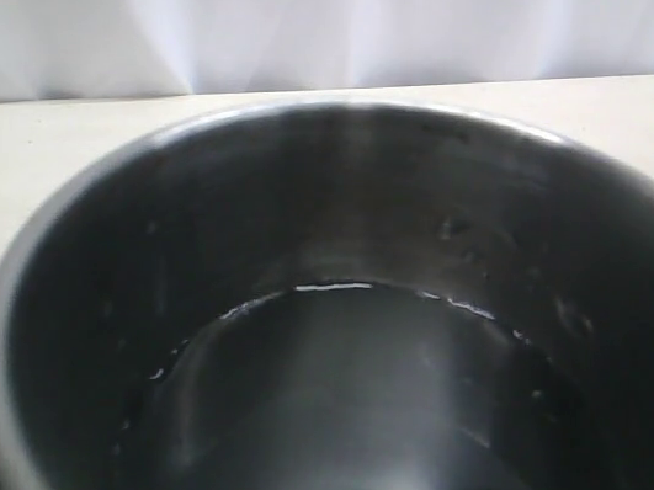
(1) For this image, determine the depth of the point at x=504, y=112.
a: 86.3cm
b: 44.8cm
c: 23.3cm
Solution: b: 44.8cm
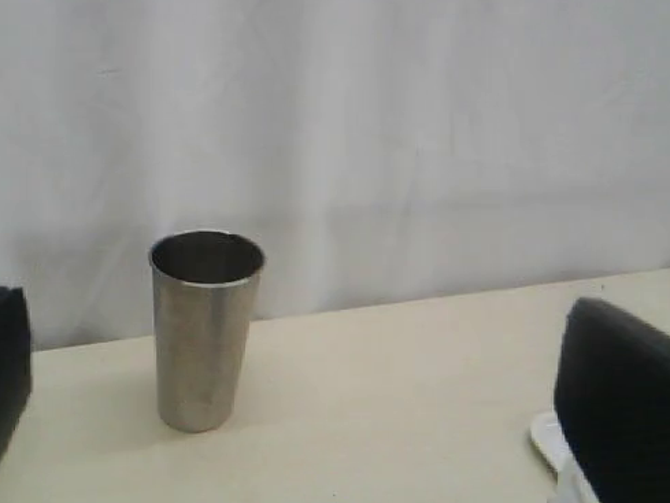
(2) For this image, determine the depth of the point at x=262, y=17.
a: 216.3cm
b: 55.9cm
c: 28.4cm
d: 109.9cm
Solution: b: 55.9cm
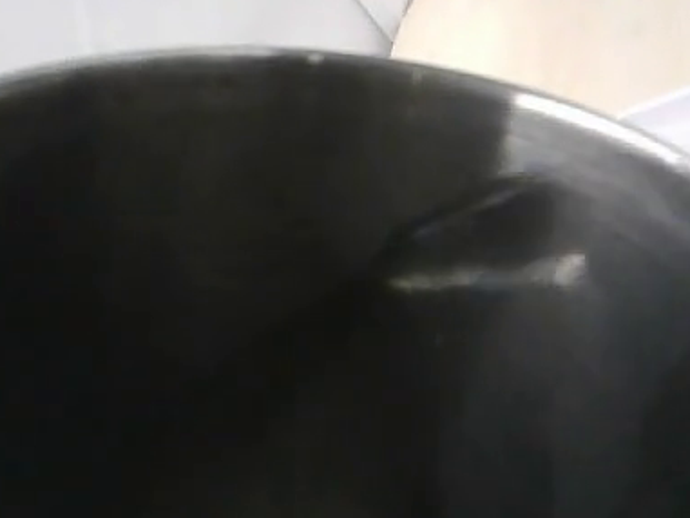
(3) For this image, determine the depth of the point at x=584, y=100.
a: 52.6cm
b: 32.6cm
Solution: a: 52.6cm
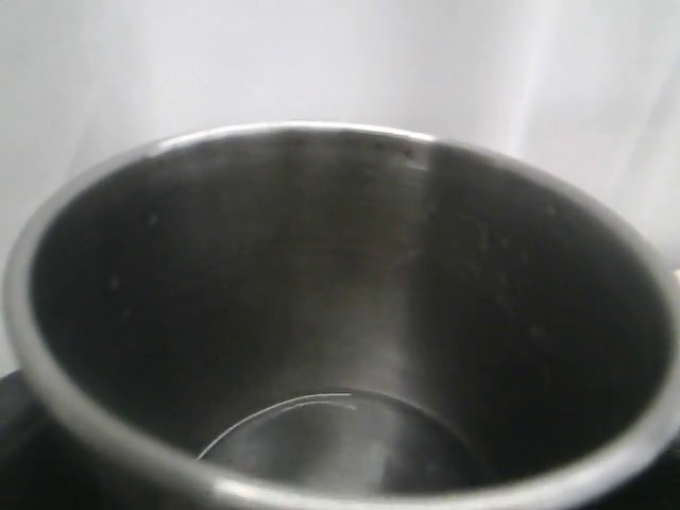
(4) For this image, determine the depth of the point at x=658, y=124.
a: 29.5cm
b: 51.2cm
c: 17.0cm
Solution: a: 29.5cm
